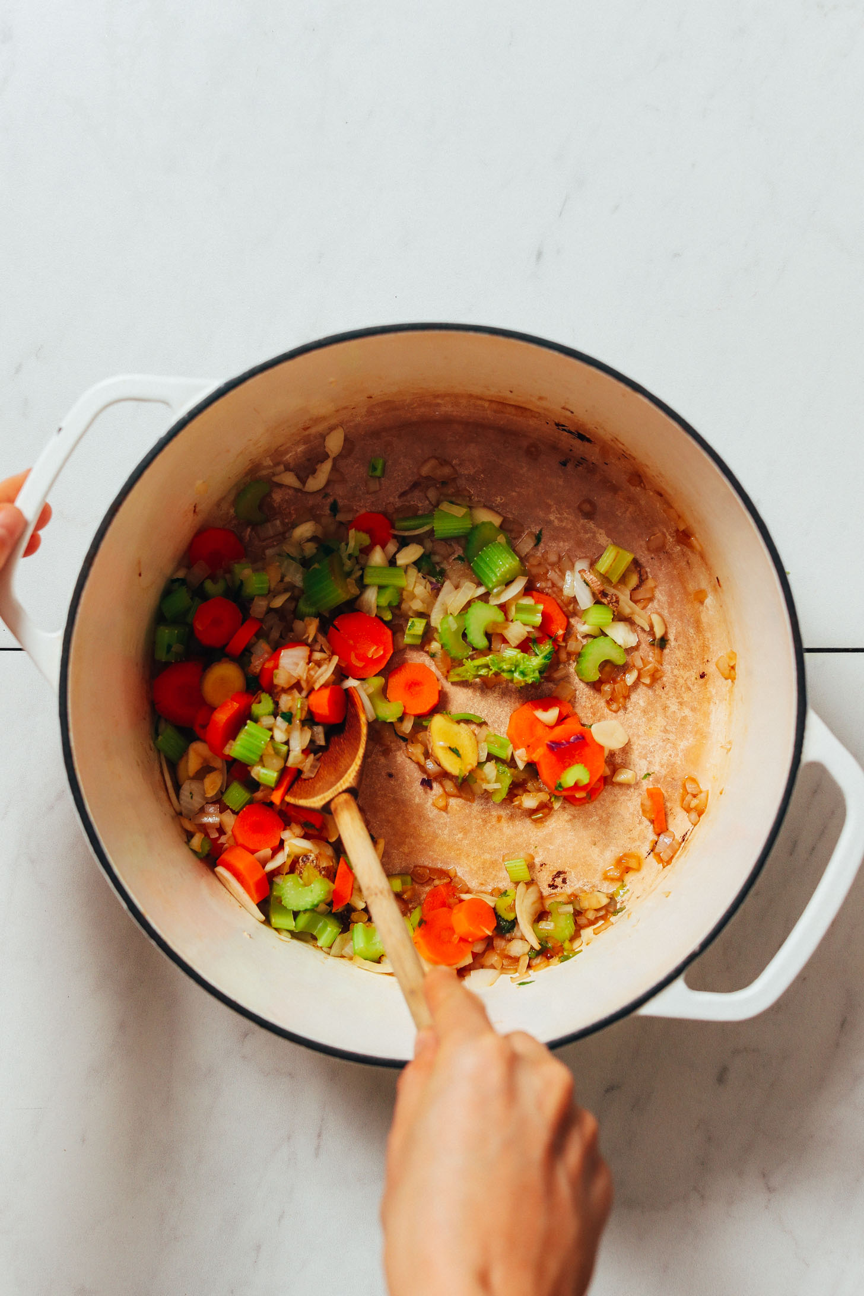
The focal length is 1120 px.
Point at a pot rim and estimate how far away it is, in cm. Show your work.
Pixel: (376, 333)
Edge pixels: (60, 701), (801, 644)
Size in pixels = sqrt((801 - 60)^2 + (701 - 644)^2) = 743 px
Actual size: about 25.9 cm
Depth = focal length * actual size / size in pixels = 1120 * 25.9 / 743 = 39.0 cm
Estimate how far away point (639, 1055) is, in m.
0.47
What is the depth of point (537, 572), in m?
0.48
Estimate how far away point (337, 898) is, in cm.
46.3
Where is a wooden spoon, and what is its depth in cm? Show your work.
Pixel: (363, 849)
Edge pixels: (348, 691), (420, 1028)
Size in pixels = sqrt((420 - 348)^2 + (1028 - 691)^2) = 345 px
Actual size: about 13.5 cm
Depth = focal length * actual size / size in pixels = 1120 * 13.5 / 345 = 43.8 cm
